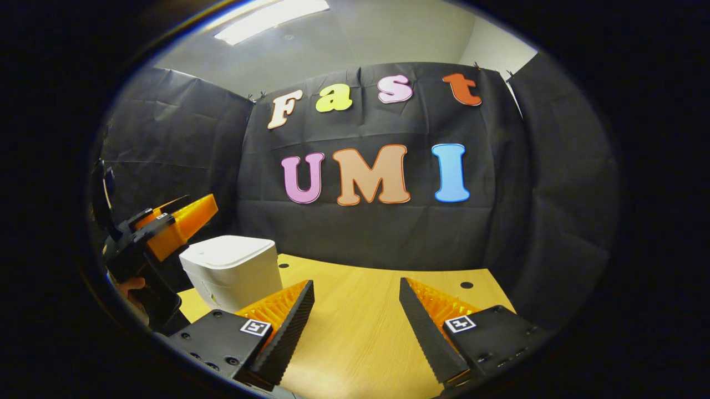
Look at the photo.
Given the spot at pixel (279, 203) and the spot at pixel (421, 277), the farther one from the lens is the spot at pixel (279, 203).
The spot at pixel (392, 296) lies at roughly 53.4 cm from the camera.
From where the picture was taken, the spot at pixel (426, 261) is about 73.8 cm away.
